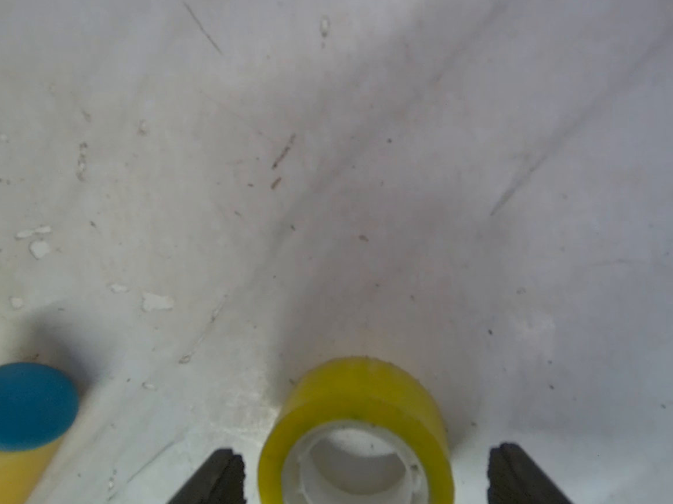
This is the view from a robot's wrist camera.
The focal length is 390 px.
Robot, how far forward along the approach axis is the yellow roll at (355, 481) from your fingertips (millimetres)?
9 millimetres
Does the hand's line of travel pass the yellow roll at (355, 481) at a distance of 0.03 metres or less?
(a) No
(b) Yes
(b) Yes
